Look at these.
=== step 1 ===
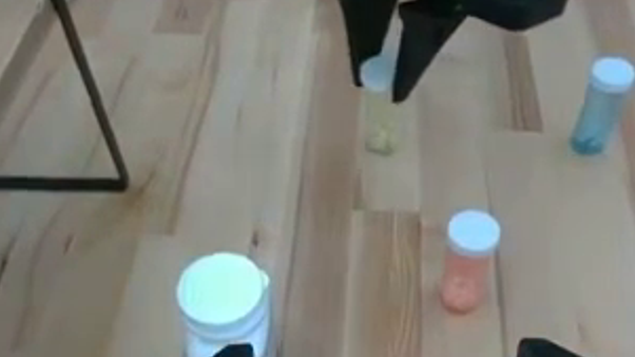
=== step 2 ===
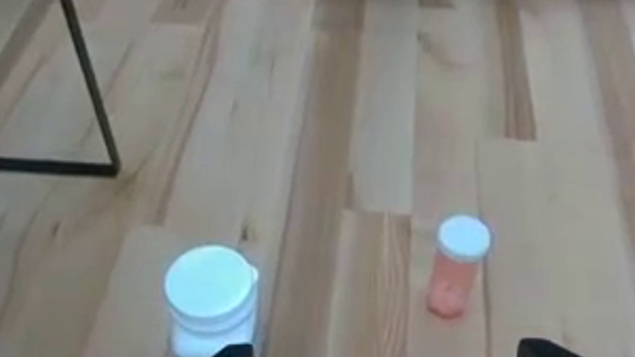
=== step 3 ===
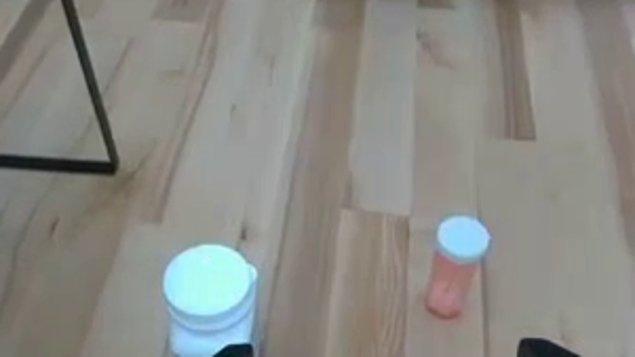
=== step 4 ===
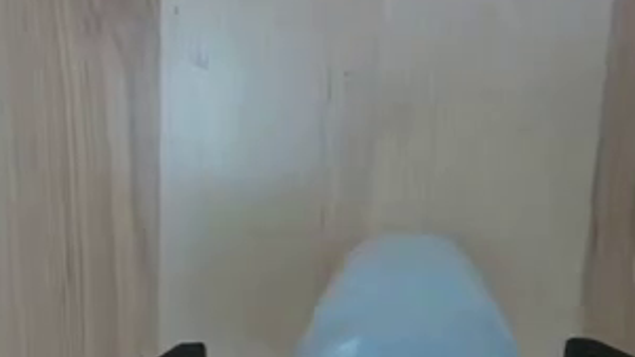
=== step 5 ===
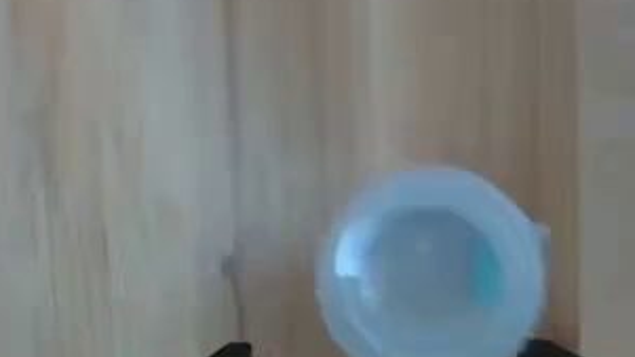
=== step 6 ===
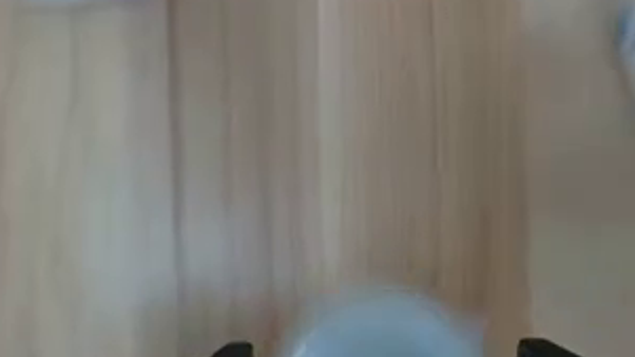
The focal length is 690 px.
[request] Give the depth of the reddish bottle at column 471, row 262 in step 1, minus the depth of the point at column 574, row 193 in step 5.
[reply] 0.202m
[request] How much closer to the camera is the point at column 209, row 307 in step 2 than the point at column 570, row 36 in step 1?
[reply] 0.276m
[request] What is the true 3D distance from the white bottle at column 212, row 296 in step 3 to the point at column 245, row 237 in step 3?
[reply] 0.132m
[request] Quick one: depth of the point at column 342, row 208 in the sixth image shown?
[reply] 0.149m
